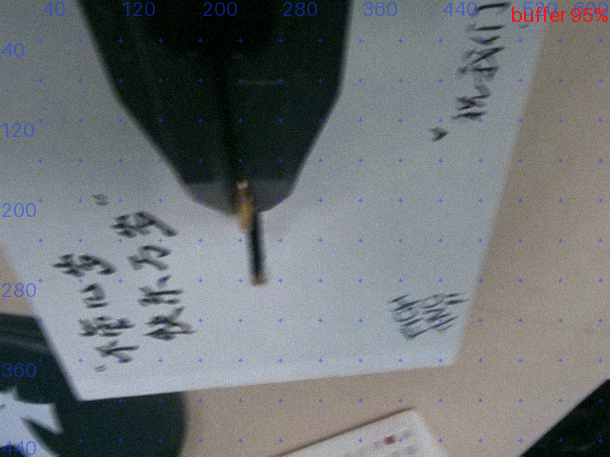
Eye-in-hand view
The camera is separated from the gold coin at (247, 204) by 98 millimeters.
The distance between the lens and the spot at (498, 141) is 114 millimeters.
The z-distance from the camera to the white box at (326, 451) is 367 millimeters.
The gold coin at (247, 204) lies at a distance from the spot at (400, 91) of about 40 millimeters.
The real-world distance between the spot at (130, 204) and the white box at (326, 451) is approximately 328 millimeters.
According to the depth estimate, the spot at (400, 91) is 94 millimeters from the camera.
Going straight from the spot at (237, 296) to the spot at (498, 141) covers 78 millimeters.
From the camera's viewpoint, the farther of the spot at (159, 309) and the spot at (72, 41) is the spot at (159, 309).
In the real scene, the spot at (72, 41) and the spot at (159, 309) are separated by 69 millimeters, point to point.
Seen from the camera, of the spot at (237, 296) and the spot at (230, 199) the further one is the spot at (237, 296).
